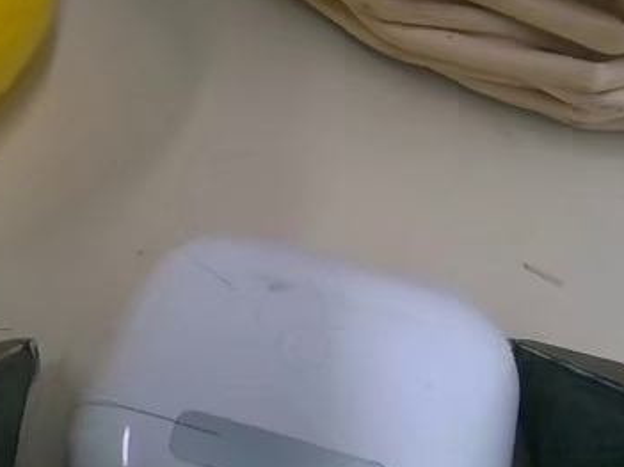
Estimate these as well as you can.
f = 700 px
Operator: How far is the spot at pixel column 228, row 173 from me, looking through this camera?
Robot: 12.7cm
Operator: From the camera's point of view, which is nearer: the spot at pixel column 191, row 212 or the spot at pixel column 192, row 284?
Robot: the spot at pixel column 192, row 284
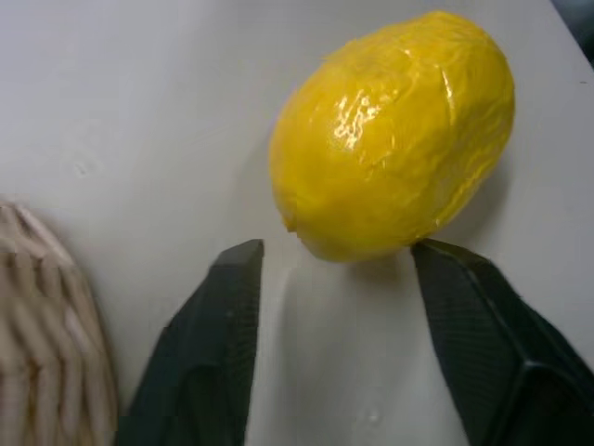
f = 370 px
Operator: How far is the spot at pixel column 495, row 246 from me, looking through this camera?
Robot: 12.0cm
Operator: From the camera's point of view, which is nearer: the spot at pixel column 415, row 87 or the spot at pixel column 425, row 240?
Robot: the spot at pixel column 415, row 87
